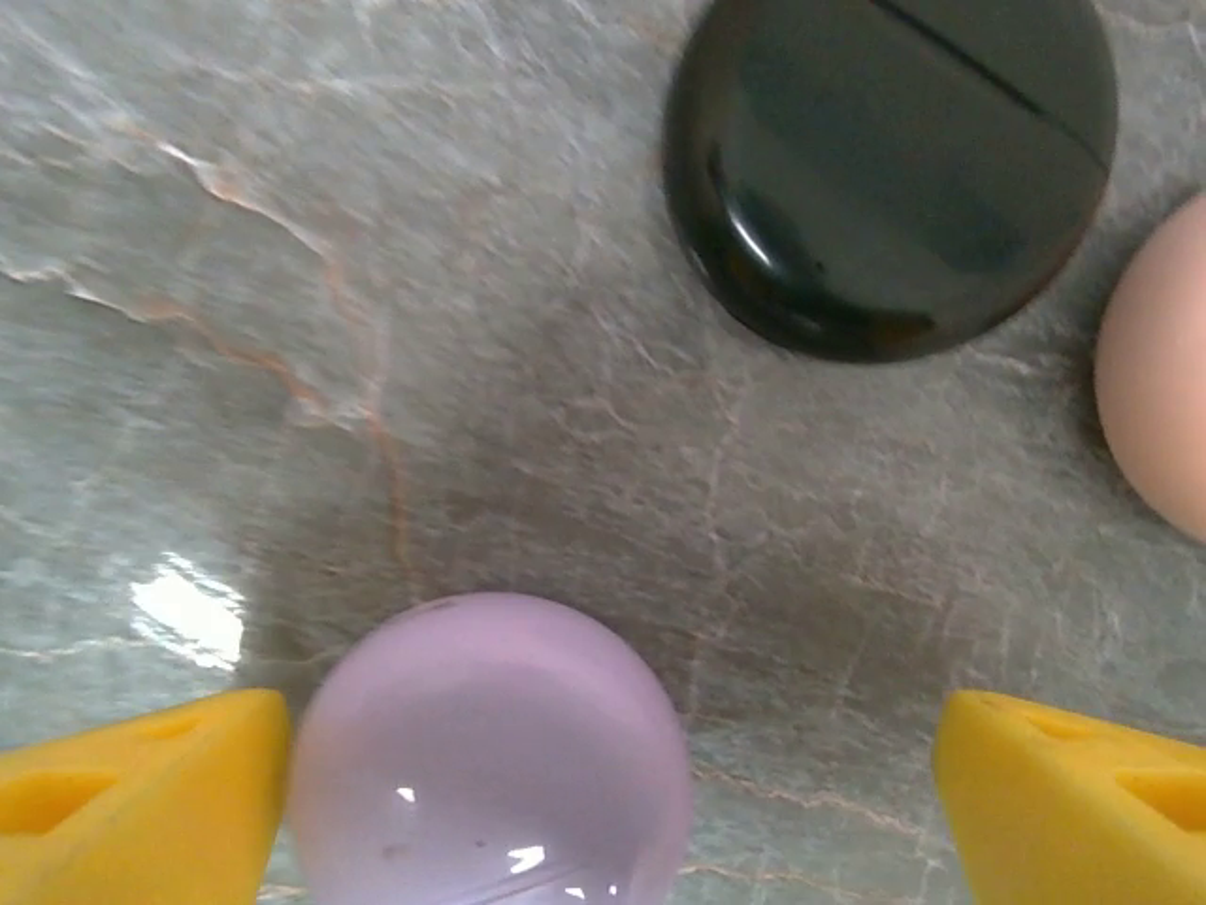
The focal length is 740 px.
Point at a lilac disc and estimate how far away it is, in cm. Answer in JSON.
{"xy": [492, 756], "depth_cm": 8.3}
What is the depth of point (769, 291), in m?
0.08
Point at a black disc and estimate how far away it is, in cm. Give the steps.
Location: (886, 170)
Edge pixels: (664, 181), (1107, 181)
Size in pixels = 1107 - 664 = 443 px
Actual size ~ 4.7 cm
Distance from the camera = focal length * actual size / size in pixels = 740 * 4.7 / 443 = 7.9 cm
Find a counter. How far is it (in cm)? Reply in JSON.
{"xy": [228, 283], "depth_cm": 9.5}
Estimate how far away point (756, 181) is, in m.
0.07
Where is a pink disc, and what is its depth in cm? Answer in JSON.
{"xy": [1159, 396], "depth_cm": 8.4}
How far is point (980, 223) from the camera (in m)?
0.08
